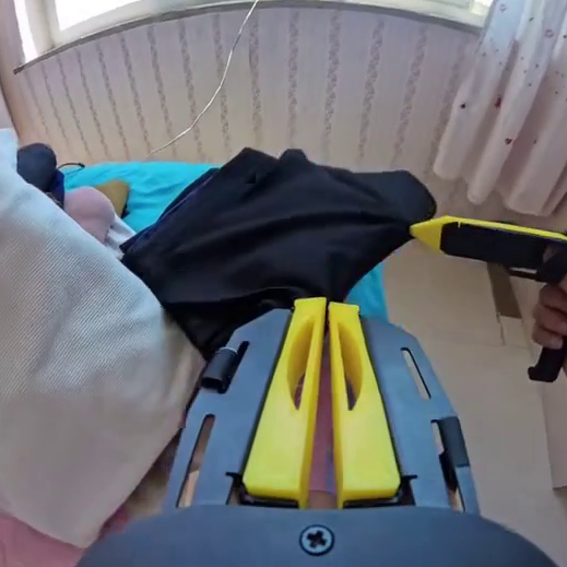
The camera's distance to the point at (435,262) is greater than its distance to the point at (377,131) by 310 mm.
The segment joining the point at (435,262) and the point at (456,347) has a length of 497 mm.
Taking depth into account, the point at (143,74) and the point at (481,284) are 1976 mm apart.
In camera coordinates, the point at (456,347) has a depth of 1190 mm.
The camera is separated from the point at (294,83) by 1125 mm.
